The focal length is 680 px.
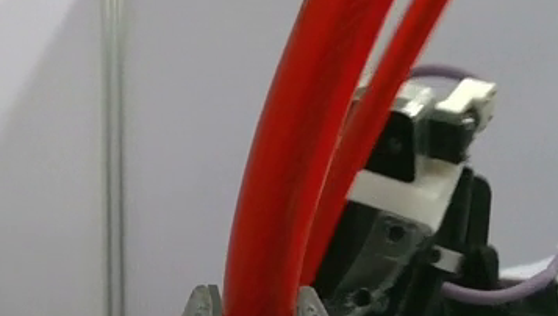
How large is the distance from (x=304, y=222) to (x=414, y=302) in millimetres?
206

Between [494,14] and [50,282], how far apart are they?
0.738 meters

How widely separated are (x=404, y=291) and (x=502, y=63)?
65.9 cm

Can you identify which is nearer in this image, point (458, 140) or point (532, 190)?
point (458, 140)

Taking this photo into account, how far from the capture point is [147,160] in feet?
3.656

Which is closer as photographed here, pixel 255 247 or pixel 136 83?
pixel 255 247

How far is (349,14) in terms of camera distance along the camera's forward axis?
103mm

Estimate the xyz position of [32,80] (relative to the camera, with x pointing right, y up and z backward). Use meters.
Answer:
(-0.365, 0.113, -1.004)

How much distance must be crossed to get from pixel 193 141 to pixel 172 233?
0.500 feet

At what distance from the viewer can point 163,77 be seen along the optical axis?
1.110 m

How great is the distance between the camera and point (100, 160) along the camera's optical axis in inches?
44.44

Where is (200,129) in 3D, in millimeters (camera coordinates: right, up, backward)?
(-123, 44, -1073)

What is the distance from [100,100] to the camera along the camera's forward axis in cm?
113.7

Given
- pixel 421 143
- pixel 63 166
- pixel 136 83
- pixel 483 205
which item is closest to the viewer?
pixel 421 143

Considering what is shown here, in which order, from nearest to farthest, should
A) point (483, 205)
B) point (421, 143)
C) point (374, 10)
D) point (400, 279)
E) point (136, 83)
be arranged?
point (374, 10) → point (400, 279) → point (421, 143) → point (483, 205) → point (136, 83)

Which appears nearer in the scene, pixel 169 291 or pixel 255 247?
pixel 255 247

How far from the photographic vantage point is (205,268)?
1.055m

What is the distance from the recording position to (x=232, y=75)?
105.4 cm

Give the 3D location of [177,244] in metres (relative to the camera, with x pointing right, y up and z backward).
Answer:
(-0.164, -0.141, -1.081)

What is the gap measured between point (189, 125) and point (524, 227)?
52.6 cm

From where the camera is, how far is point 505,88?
0.877 meters

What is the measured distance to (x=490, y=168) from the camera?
2.887 ft

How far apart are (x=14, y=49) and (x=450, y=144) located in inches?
32.38
